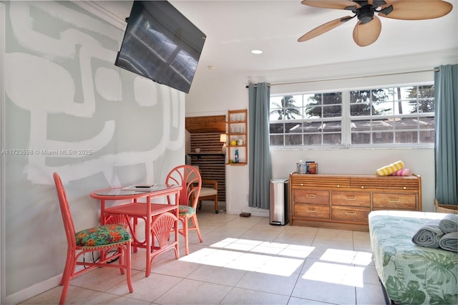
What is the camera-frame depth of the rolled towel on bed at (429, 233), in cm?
188.8
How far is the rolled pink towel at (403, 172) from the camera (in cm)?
414.5
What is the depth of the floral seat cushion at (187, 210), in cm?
336.9
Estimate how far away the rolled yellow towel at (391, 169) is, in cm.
418.4
